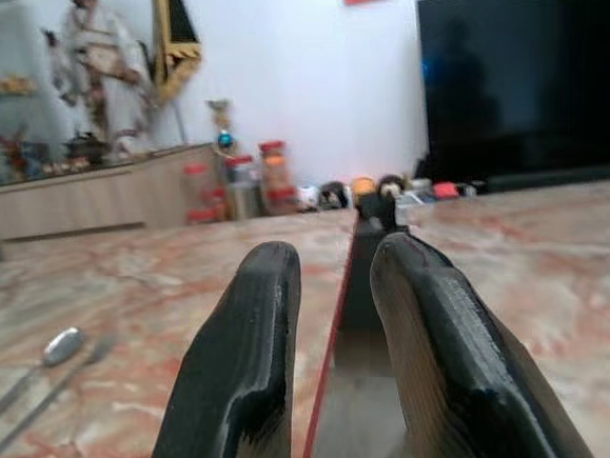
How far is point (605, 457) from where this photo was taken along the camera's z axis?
25.7 cm

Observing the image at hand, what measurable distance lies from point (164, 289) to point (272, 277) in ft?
2.077

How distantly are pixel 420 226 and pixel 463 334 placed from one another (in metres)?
0.749

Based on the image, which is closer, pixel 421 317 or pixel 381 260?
pixel 421 317

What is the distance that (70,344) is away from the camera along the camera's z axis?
501 mm

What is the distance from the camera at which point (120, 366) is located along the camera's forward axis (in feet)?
1.487

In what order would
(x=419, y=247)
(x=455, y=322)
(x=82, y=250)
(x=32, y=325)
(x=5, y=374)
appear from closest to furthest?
1. (x=455, y=322)
2. (x=419, y=247)
3. (x=5, y=374)
4. (x=32, y=325)
5. (x=82, y=250)

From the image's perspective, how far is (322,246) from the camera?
0.752 meters

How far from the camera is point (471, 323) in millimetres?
64

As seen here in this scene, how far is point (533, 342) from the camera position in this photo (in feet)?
1.234

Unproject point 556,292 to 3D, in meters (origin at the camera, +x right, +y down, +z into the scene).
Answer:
(0.269, 0.068, 0.456)

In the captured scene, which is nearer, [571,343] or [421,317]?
[421,317]

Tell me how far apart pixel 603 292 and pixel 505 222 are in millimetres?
307

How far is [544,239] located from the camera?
60.9 cm

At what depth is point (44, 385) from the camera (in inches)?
17.34

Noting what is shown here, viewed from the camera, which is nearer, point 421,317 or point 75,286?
point 421,317

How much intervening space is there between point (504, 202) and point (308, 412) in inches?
27.10

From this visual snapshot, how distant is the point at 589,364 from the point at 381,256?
1.091ft

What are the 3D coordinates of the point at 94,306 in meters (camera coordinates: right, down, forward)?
(-0.315, 0.117, 0.640)

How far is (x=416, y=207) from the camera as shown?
913mm

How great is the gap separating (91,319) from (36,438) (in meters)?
0.249

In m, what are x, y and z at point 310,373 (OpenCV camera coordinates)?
(0.005, 0.131, 0.390)

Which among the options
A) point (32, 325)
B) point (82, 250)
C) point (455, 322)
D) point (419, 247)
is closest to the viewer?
point (455, 322)
